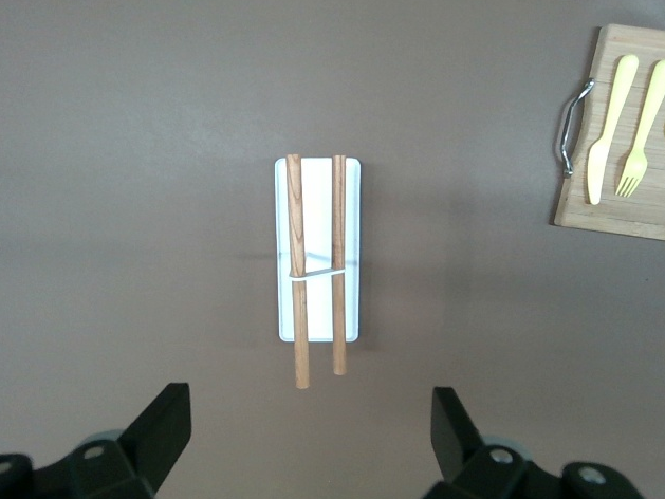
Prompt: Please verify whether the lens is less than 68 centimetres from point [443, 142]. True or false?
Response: True

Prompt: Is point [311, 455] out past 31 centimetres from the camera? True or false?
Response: True

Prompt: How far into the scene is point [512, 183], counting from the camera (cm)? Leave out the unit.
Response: 52.1

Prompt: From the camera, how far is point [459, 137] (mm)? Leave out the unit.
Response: 511

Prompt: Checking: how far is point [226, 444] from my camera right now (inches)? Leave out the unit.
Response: 23.3

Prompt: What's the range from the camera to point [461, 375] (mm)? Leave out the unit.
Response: 569

